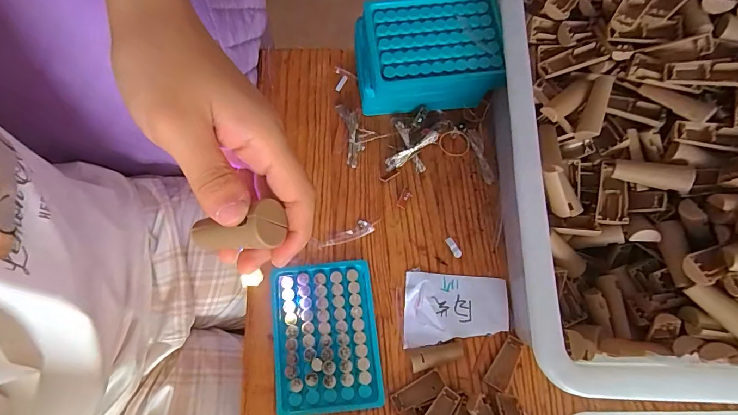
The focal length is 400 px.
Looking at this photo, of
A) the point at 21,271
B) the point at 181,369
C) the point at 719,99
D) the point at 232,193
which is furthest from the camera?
the point at 181,369

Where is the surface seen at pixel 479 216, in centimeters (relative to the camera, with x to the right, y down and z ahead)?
(11.3, 0.9, 42.2)

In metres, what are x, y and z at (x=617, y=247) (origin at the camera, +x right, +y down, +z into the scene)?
(0.199, 0.033, 0.335)

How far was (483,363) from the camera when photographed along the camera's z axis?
0.376 m

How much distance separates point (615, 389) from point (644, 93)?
217 mm

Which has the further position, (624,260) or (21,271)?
(624,260)

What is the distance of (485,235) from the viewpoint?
41.5 cm

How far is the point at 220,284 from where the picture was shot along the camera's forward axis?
16.72 inches

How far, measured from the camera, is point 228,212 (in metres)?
0.167

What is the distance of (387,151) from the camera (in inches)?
17.21

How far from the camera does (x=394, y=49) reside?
15.17 inches

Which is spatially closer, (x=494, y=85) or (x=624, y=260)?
(x=624, y=260)

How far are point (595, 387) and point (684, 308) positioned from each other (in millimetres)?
98

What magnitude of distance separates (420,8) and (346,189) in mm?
192

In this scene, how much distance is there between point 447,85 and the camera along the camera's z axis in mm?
384

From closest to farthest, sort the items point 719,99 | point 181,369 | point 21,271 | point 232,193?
point 232,193
point 21,271
point 719,99
point 181,369

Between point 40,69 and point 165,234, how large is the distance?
6.94 inches

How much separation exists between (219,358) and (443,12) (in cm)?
42.1

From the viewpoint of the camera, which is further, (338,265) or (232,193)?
(338,265)

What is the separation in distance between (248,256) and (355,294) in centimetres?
20.6

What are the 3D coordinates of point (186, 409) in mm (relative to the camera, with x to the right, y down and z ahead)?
(-174, 194, 368)

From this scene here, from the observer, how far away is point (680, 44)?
303 mm

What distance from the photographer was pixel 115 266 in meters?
0.347
